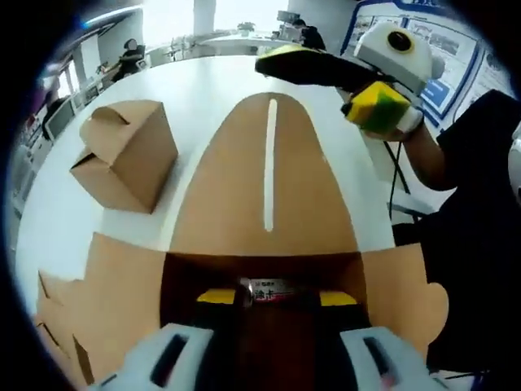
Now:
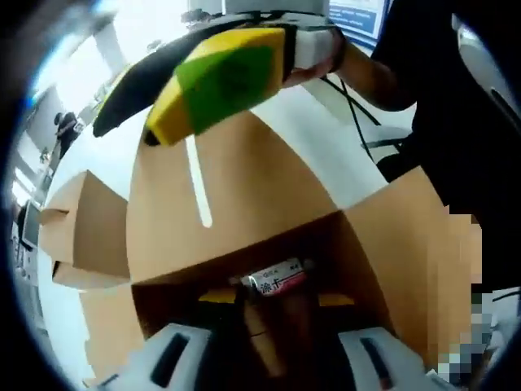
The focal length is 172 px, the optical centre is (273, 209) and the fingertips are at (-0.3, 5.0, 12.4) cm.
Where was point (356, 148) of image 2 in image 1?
[383, 205]
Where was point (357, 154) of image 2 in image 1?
[381, 210]
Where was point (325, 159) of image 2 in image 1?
[362, 203]
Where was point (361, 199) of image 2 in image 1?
[374, 249]
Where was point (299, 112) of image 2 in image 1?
[359, 157]
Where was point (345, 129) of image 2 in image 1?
[379, 183]
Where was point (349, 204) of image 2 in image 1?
[365, 250]
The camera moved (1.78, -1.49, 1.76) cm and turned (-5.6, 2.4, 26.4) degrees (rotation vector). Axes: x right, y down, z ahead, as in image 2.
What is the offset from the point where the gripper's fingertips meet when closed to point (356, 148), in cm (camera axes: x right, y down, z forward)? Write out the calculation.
Same point in image 1: (383, 205)
Lens distortion: too large to triangulate
Depth by eye ≈ 18.1 cm
Right of the camera ≈ 10.1 cm
Down from the camera ≈ -7.4 cm
From the fingertips = (right, down, depth) − fingertips = (10.1, -7.4, 18.1) − (-0.3, 5.0, 12.4) = (10.4, -12.4, 5.7) cm
Between the fingers? no
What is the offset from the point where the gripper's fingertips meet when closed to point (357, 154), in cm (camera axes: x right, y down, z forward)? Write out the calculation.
Same point in image 1: (381, 210)
Lens distortion: too large to triangulate
Depth by eye ≈ 17.8 cm
Right of the camera ≈ 10.0 cm
Down from the camera ≈ -6.5 cm
From the fingertips = (right, down, depth) − fingertips = (10.0, -6.5, 17.8) − (-0.3, 5.0, 12.4) = (10.3, -11.5, 5.4) cm
Between the fingers? no
